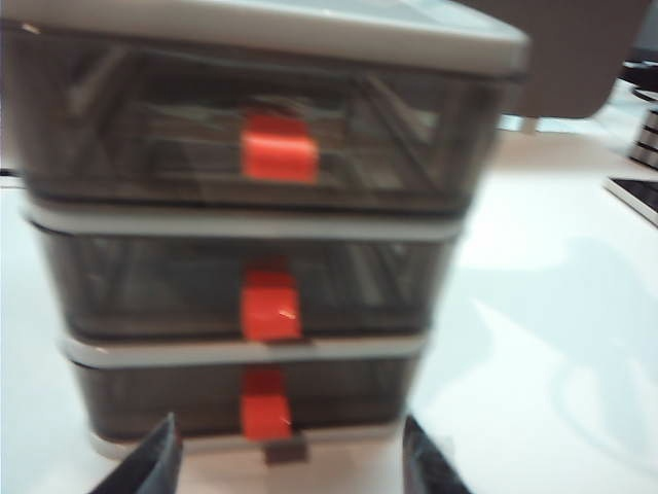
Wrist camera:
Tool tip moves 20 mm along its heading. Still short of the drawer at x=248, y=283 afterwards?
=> yes
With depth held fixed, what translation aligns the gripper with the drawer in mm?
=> left: 18 mm and up: 2 mm
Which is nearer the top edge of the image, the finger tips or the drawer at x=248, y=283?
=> the drawer at x=248, y=283
